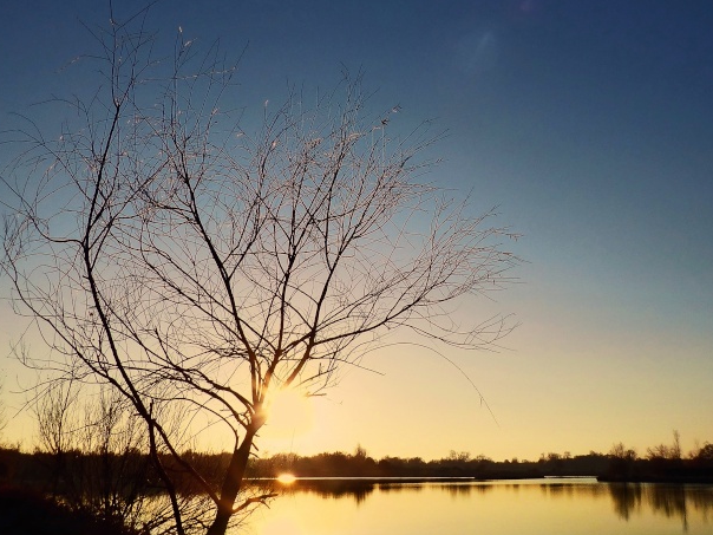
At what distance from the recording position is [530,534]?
116 ft

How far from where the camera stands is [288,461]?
1122 centimetres

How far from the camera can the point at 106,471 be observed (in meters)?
16.5

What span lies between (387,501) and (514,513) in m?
16.1

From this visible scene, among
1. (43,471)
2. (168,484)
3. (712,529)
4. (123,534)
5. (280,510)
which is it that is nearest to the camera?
(168,484)

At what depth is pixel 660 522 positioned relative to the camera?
3976 centimetres

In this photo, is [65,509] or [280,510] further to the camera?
[280,510]

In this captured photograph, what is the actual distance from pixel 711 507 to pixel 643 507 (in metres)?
5.01

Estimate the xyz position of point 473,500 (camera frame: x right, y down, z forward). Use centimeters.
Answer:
(1168, 2308, 6358)

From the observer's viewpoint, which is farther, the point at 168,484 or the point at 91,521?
the point at 91,521

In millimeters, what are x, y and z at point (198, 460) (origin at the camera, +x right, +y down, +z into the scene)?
(-3403, 4180, 14146)

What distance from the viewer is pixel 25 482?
25.1 metres

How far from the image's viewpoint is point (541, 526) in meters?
39.1

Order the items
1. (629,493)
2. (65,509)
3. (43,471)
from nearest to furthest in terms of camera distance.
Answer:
(65,509) < (43,471) < (629,493)

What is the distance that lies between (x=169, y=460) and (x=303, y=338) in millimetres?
12485

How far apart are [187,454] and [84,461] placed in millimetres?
6912

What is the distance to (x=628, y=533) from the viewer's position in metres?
35.1

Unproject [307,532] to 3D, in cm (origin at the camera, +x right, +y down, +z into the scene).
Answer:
(-252, 1376, 3367)

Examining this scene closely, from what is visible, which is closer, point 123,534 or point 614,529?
point 123,534

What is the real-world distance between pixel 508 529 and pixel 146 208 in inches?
1484

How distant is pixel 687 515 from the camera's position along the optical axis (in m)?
43.3

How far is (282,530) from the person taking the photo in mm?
33693

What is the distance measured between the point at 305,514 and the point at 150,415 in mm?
41066
